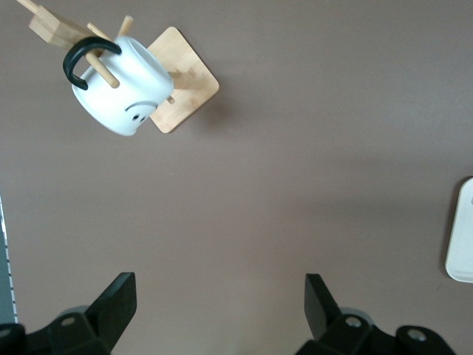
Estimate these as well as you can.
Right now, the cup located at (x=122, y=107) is 9.9 in from the gripper tips.
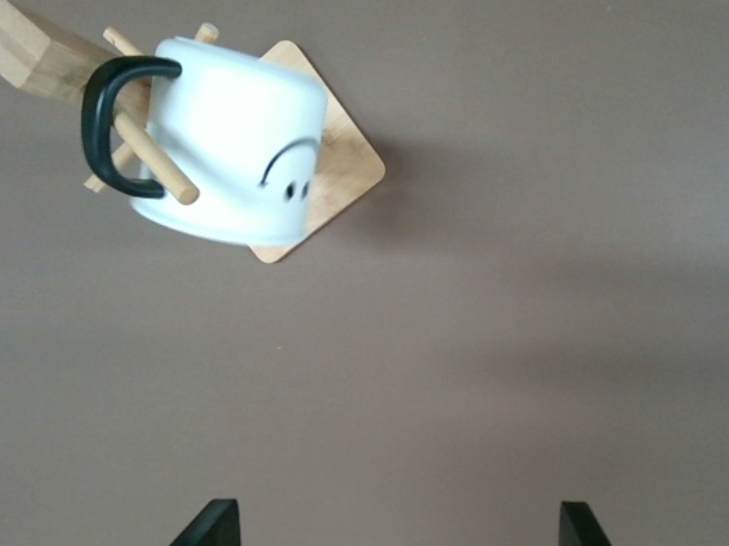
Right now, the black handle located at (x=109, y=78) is 8.4 in from the gripper tips.
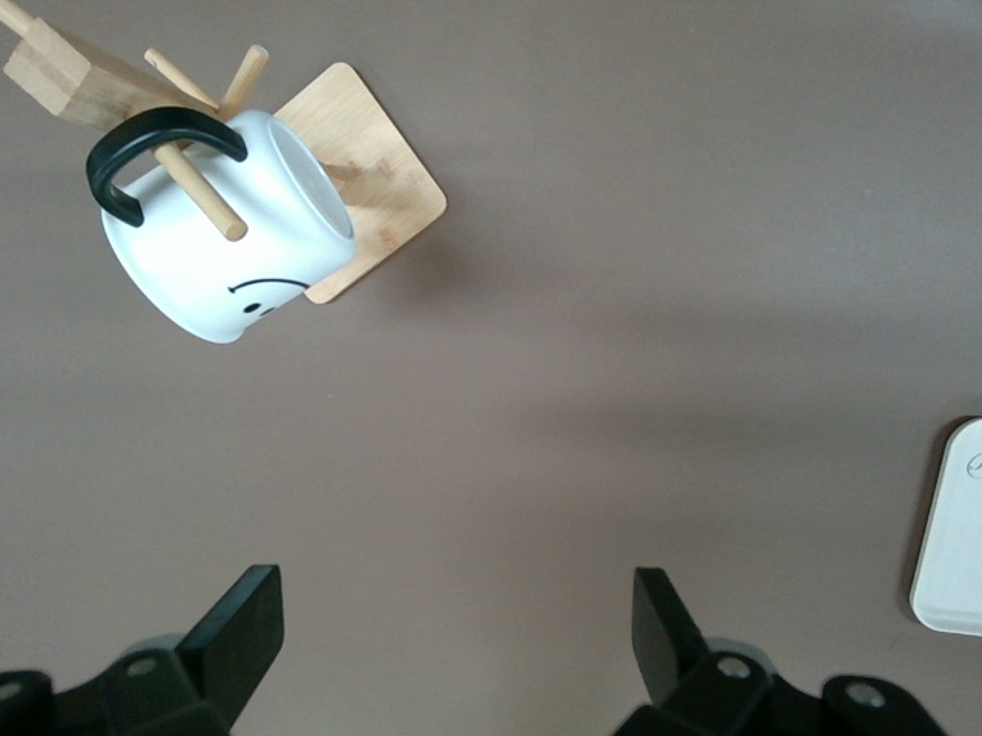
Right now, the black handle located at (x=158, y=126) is 8.6 in from the gripper tips.
